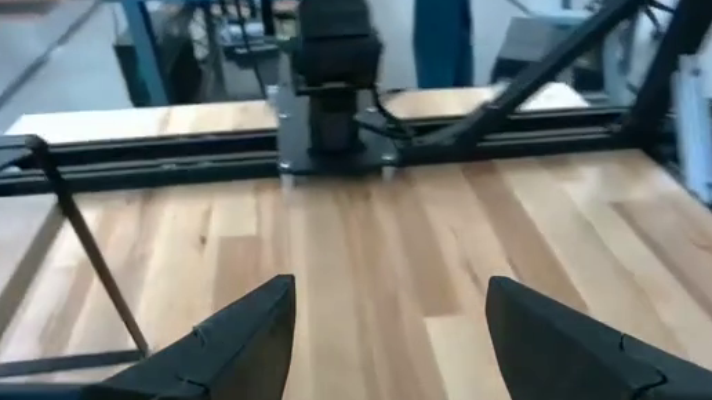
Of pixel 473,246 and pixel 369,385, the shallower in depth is pixel 369,385.
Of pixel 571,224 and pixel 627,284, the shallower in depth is pixel 627,284.
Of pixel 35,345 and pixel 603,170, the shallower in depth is pixel 35,345.
